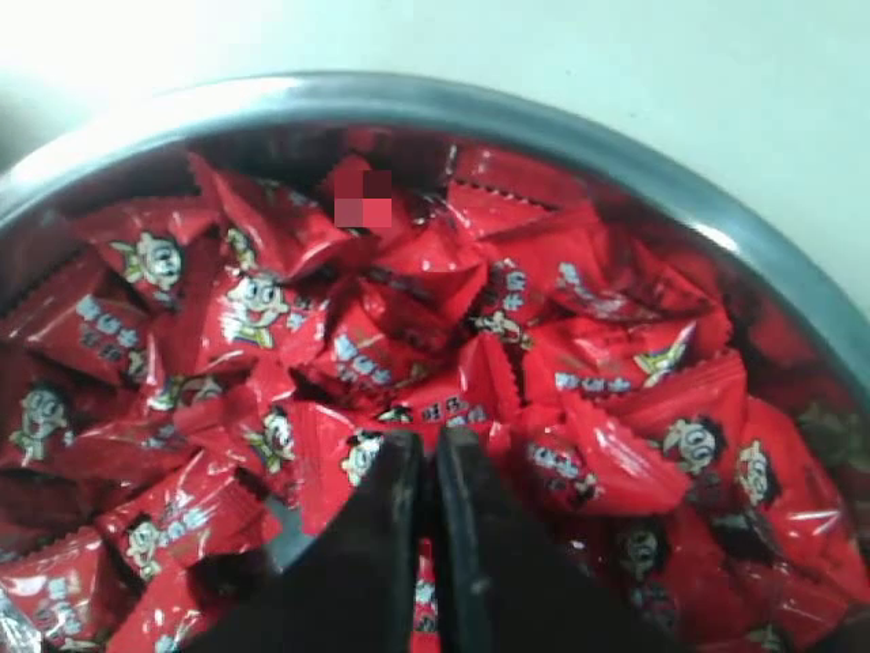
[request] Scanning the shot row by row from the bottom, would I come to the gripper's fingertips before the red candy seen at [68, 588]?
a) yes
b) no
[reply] b) no
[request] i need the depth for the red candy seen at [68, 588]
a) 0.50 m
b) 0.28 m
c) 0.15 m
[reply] c) 0.15 m
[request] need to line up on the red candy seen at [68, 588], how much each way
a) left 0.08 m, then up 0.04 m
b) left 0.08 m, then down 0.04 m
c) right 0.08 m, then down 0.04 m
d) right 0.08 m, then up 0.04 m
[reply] b) left 0.08 m, then down 0.04 m
